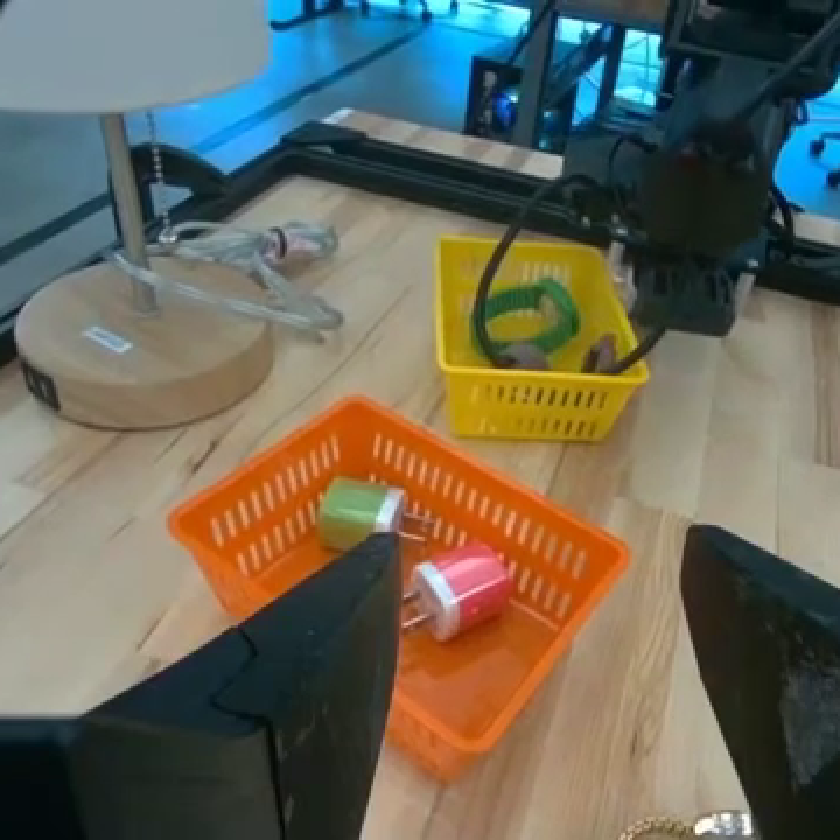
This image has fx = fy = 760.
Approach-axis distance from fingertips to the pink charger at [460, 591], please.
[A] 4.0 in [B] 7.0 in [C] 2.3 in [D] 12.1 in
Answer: [B] 7.0 in
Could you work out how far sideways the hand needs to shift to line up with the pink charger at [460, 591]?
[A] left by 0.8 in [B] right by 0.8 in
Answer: [A] left by 0.8 in
